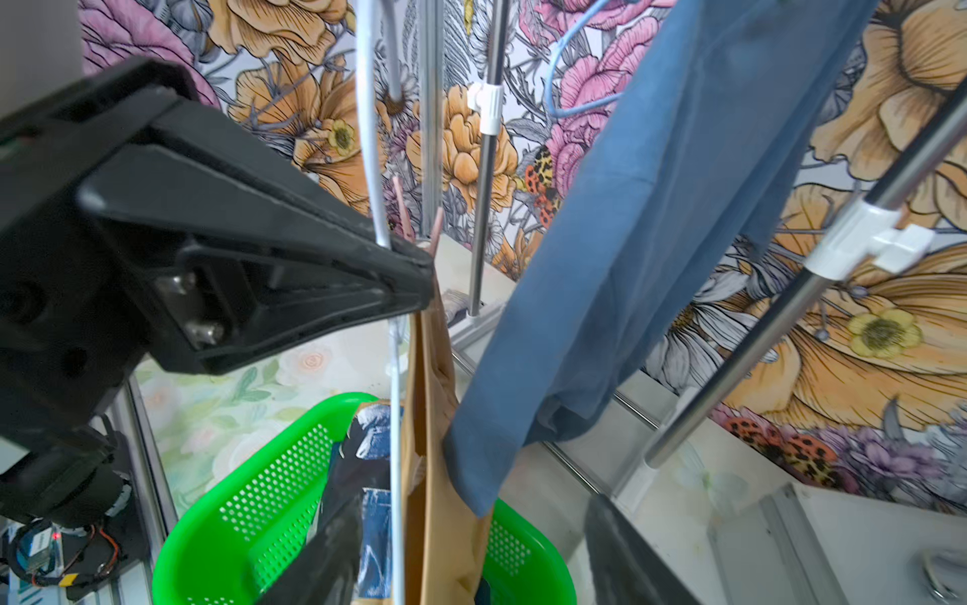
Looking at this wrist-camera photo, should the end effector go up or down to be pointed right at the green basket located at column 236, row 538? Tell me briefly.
Down, in the image.
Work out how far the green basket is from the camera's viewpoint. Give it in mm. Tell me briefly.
Close to 389 millimetres.
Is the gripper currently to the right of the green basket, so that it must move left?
Yes
